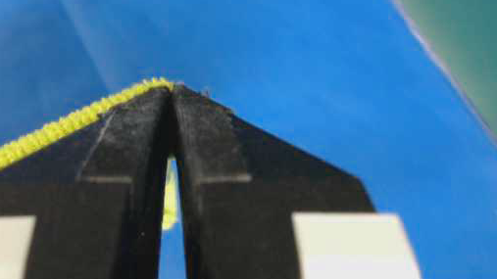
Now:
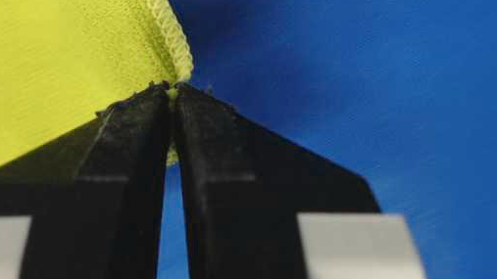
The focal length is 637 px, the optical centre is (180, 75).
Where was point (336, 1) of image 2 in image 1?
hidden
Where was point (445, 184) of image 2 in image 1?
out of view
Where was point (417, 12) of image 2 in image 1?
hidden
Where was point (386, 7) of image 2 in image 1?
hidden
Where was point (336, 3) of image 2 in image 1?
hidden
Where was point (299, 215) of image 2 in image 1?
on the gripper
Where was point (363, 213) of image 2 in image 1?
on the gripper
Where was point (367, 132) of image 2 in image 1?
hidden
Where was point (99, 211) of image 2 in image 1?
on the gripper
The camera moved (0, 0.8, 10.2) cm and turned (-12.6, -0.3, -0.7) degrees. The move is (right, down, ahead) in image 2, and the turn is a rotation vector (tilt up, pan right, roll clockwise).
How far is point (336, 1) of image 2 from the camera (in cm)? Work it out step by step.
In image 1: hidden, so can't triangulate
Depth ≈ 22.9 cm
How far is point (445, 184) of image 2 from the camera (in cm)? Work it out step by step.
In image 1: out of view, so can't triangulate
Depth ≈ 21.9 cm
